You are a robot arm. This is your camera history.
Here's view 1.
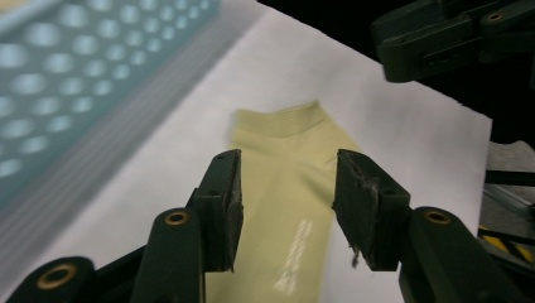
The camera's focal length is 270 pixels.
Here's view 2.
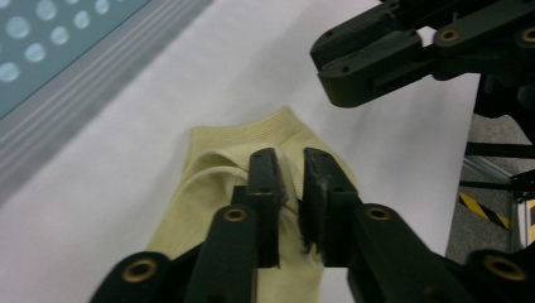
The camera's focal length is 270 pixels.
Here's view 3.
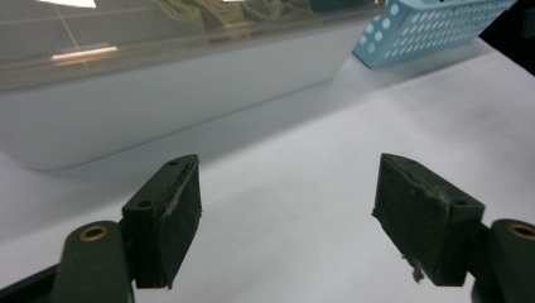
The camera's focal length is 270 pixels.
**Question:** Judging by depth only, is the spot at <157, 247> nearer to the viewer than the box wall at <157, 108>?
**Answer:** yes

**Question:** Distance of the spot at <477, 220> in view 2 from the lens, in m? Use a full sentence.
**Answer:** Looking through the camera, the spot at <477, 220> in view 2 is about 1.045 m away.

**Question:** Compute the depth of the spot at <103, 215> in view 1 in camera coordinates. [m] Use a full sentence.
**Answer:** The image puts the spot at <103, 215> in view 1 at a depth of 0.145 m.

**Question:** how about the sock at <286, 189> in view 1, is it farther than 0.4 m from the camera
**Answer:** no

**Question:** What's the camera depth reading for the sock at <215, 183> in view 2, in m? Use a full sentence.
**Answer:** The sock at <215, 183> in view 2 sits 0.125 m from the camera.

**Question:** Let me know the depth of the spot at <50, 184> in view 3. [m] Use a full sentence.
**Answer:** Measured from the camera, the spot at <50, 184> in view 3 is 0.165 m away.

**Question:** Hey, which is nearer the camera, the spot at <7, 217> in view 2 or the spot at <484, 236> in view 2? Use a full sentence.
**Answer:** The nearer to the camera, of the spot at <7, 217> in view 2 and the spot at <484, 236> in view 2, is the spot at <7, 217> in view 2.

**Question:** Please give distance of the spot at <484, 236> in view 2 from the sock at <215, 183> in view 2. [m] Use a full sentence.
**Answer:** The estimated distance from the sock at <215, 183> in view 2 to the spot at <484, 236> in view 2 is 1.262 m.

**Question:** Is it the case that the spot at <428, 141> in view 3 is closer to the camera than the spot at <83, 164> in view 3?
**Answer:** no

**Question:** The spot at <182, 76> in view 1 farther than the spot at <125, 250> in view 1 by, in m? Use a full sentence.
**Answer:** Subtracting the depth of the spot at <125, 250> in view 1 from that of the spot at <182, 76> in view 1 gives 0.060 m.

